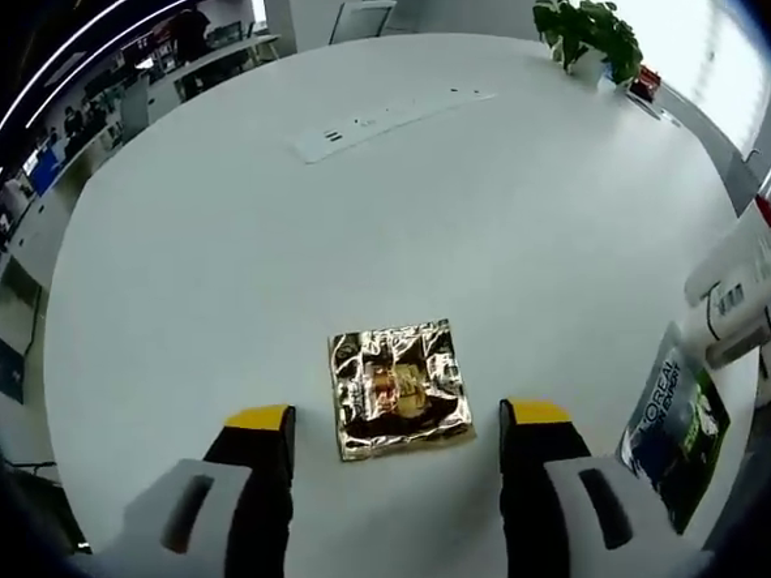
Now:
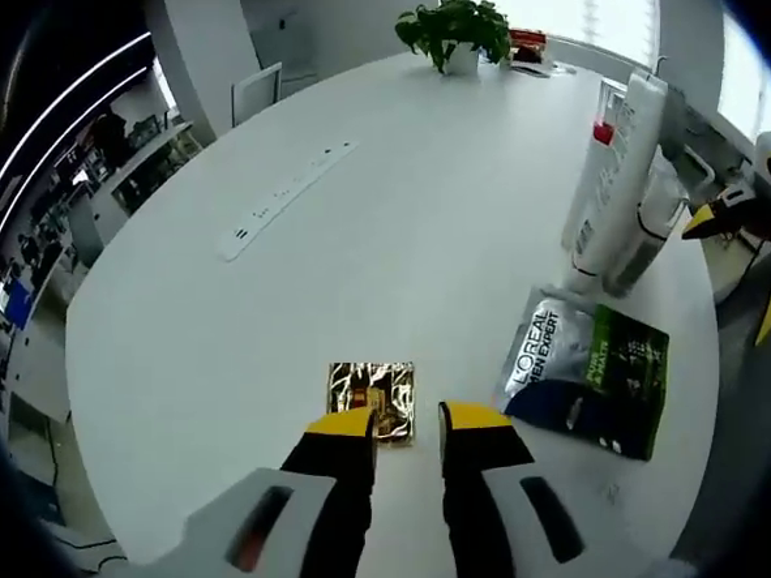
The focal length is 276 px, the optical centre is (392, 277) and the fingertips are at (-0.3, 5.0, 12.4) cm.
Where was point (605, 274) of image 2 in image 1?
[719, 343]
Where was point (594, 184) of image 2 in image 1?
[753, 253]
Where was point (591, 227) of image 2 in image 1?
[743, 294]
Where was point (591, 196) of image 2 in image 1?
[747, 263]
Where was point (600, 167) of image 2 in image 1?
[761, 241]
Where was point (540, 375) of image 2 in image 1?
[660, 429]
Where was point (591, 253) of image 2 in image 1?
[732, 319]
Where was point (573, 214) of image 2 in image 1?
[705, 268]
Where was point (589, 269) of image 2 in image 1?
[719, 332]
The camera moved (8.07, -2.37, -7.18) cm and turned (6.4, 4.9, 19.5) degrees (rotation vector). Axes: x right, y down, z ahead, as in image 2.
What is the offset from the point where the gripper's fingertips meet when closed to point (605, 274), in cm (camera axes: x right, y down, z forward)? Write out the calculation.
Same point in image 1: (719, 343)
Lens distortion: too large to triangulate
Depth ≈ 18.9 cm
Right of the camera ≈ 18.7 cm
Down from the camera ≈ -0.3 cm
From the fingertips = (right, down, depth) - fingertips = (18.7, -0.3, 18.9) - (-0.3, 5.0, 12.4) = (19.0, -5.3, 6.5) cm
Between the fingers? no
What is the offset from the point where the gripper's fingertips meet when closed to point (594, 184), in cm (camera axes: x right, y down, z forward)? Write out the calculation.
Same point in image 1: (753, 253)
Lens distortion: too large to triangulate
Depth ≈ 16.4 cm
Right of the camera ≈ 15.8 cm
Down from the camera ≈ -7.3 cm
From the fingertips = (right, down, depth) - fingertips = (15.8, -7.3, 16.4) - (-0.3, 5.0, 12.4) = (16.1, -12.3, 4.0) cm
Between the fingers? no
